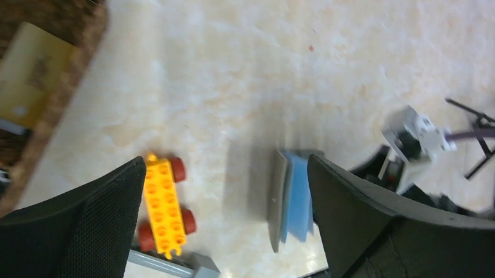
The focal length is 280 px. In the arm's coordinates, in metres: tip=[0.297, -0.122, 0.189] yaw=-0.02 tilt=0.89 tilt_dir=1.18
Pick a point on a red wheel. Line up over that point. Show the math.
Red wheel: at (177, 164)
Spot straight below the gripper: (163, 133)
Gap right in the picture ≈ 0.011 m
Gap up in the picture ≈ -0.032 m
Picture right, in the arm's axes = (cos(yaw), sin(yaw)) = (cos(-0.02), sin(-0.02)) = (1.000, -0.020)
Picture up, in the arm's axes = (-sin(yaw), cos(yaw)) = (0.020, 1.000)
Move = gap right × picture right + gap up × picture up = 0.011 × (1.000, -0.020) + (-0.032) × (0.020, 1.000) = (0.010, -0.032) m
New position = tip + move = (0.297, -0.122) + (0.010, -0.032) = (0.307, -0.154) m
Length of the move = √(0.010² + (-0.032)²) = 0.034 m
Lined up already (within 0.02 m)? 0.034 ≥ 0.02, so no
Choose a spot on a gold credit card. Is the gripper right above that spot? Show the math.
Gold credit card: at (34, 65)
Spot straight below the gripper: (163, 133)
Gap right in the picture ≈ -0.118 m
Gap up in the picture ≈ 0.068 m
Picture right, in the arm's axes = (cos(yaw), sin(yaw)) = (cos(-0.02), sin(-0.02)) = (1.000, -0.020)
Picture up, in the arm's axes = (-sin(yaw), cos(yaw)) = (0.020, 1.000)
Move = gap right × picture right + gap up × picture up = -0.118 × (1.000, -0.020) + 0.068 × (0.020, 1.000) = (-0.117, 0.070) m
New position = tip + move = (0.297, -0.122) + (-0.117, 0.070) = (0.180, -0.052) m
Length of the move = √((-0.117)² + 0.070²) = 0.136 m
Lined up (within 0.02 m)? 0.136 ≥ 0.02, so no
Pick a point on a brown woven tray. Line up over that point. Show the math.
Brown woven tray: at (56, 0)
Spot straight below the gripper: (163, 133)
Gap right in the picture ≈ -0.100 m
Gap up in the picture ≈ 0.128 m
Picture right, in the arm's axes = (cos(yaw), sin(yaw)) = (cos(-0.02), sin(-0.02)) = (1.000, -0.020)
Picture up, in the arm's axes = (-sin(yaw), cos(yaw)) = (0.020, 1.000)
Move = gap right × picture right + gap up × picture up = -0.100 × (1.000, -0.020) + 0.128 × (0.020, 1.000) = (-0.097, 0.130) m
New position = tip + move = (0.297, -0.122) + (-0.097, 0.130) = (0.200, 0.008) m
Length of the move = √((-0.097)² + 0.130²) = 0.162 m
Lined up already (within 0.02 m)? 0.162 ≥ 0.02, so no
